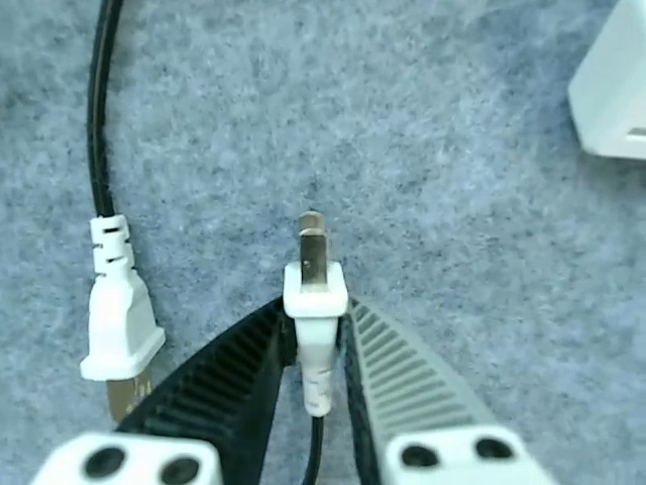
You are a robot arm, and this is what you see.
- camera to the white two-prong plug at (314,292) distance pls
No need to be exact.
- approximately 105 mm
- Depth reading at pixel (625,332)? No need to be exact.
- approximately 116 mm
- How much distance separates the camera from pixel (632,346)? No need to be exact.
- approximately 117 mm
